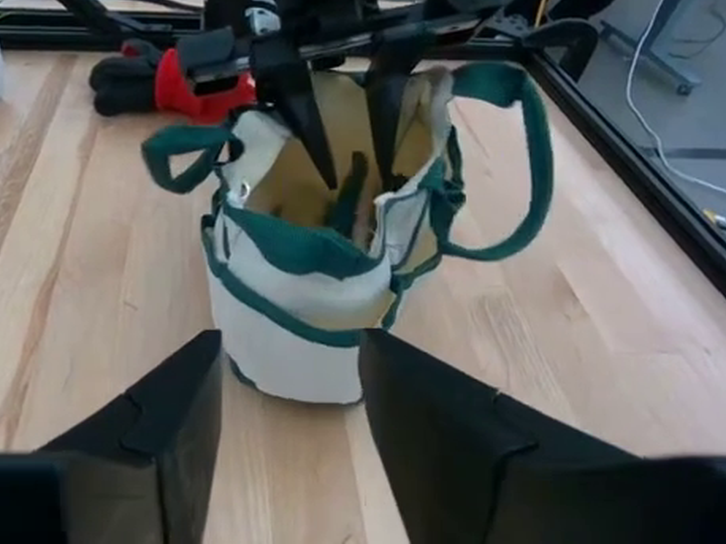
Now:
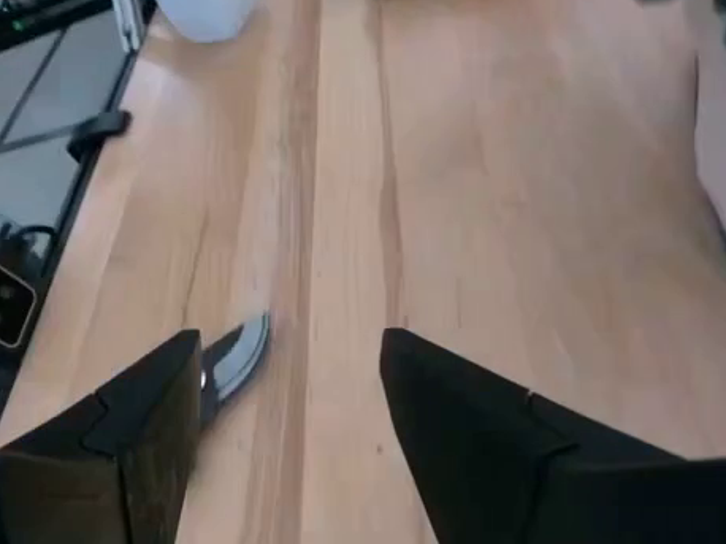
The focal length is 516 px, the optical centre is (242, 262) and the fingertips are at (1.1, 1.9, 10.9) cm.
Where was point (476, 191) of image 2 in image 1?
[111, 292]
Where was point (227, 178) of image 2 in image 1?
out of view
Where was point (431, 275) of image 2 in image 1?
[57, 352]
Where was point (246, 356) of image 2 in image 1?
out of view
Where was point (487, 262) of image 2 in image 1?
[98, 347]
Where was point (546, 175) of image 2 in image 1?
[157, 290]
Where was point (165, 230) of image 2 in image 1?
out of view
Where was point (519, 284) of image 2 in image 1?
[112, 366]
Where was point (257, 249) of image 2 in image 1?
out of view
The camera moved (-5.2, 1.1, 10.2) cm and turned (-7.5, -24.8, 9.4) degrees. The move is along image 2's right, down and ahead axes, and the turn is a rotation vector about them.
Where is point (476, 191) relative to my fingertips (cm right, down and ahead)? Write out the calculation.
Same point in image 1: (111, 292)
Lens distortion: small
Without the rotation = (111, 292) rotated by (7.5, 24.8, -9.4) degrees = (338, 226)
Shift in x = 338 - 476 = -138 px
Pixels from centre = 338 - 242 = 96 px
Depth = (focal length * move right - pixels from centre * move ahead) / shift = (516 * (-5.2) - 96 * 10.2) / (-138) = (-2683.2 - 979.2) / (-138) = -3662.4 / (-138) = 26.5 cm
Right of the camera = (x - centre x) * depth / focal length = (476 - 242) * 26.5 / 516 = 12.0 cm
Down from the camera = (y - centre y) * depth / focal length = (191 - 262) * 26.5 / 516 = -3.6 cm
From the fingertips = (right, down, depth) - fingertips = (12.0, -3.6, 26.5) - (1.1, 1.9, 10.9) = (10.9, -5.5, 15.6) cm
Between the fingers? no
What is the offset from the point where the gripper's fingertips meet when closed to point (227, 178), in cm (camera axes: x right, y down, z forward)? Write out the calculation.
Same point in image 1: out of view, so can't triangulate
Depth ≈ 34.1 cm
Right of the camera = (x - centre x) * depth / focal length = (227 - 242) * 34.1 / 516 = -1.0 cm
Down from the camera = (y - centre y) * depth / focal length = (178 - 262) * 34.1 / 516 = -5.6 cm
From the fingertips = (right, down, depth) - fingertips = (-1.0, -5.6, 34.1) - (1.1, 1.9, 10.9) = (-2.1, -7.5, 23.2) cm
Between the fingers? no
